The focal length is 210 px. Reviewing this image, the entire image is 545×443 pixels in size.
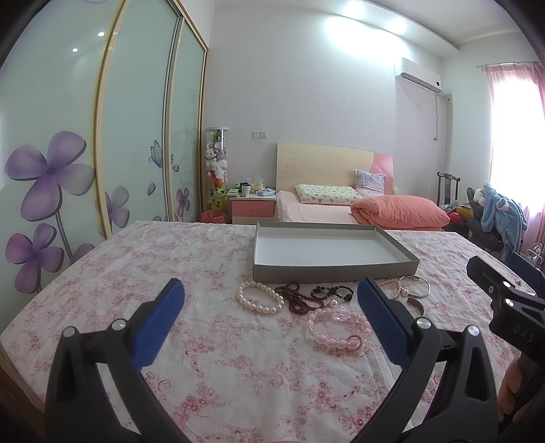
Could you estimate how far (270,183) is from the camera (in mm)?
2432

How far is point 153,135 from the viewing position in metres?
1.224

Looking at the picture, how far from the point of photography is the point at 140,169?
1126mm

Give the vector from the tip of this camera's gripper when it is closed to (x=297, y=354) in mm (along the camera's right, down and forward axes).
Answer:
(30, 115, 73)

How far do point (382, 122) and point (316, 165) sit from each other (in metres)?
1.112

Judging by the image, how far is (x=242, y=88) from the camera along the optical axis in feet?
6.717

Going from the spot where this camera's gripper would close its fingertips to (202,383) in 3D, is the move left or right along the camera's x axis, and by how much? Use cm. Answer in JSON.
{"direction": "left", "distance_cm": 7.0}

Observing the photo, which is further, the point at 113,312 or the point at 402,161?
the point at 402,161

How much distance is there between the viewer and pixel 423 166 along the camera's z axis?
2.395 m

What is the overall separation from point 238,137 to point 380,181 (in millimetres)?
1753

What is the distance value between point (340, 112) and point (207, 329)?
2580 mm

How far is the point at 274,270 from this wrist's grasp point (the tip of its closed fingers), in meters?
0.201

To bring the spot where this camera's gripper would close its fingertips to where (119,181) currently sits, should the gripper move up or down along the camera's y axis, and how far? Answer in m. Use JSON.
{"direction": "up", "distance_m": 0.260}

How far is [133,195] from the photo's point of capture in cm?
106.6

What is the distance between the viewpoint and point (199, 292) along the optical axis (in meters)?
0.301

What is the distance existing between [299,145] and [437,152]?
2238 mm

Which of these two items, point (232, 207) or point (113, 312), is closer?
point (113, 312)

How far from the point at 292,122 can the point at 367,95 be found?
3.534 ft

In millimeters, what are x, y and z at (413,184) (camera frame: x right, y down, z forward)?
(2044, -540, 2478)

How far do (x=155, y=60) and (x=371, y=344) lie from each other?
1759mm

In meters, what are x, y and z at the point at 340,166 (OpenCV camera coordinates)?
(0.804, -0.661, 2.310)

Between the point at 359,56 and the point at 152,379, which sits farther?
the point at 359,56

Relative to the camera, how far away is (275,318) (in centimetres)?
26.1

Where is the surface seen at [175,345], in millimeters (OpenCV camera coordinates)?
(-113, 145, 198)

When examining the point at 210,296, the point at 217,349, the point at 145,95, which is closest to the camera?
the point at 217,349

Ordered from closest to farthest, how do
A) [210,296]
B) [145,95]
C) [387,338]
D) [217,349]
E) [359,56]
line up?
[387,338] < [217,349] < [210,296] < [145,95] < [359,56]

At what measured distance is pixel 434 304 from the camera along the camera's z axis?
0.258m
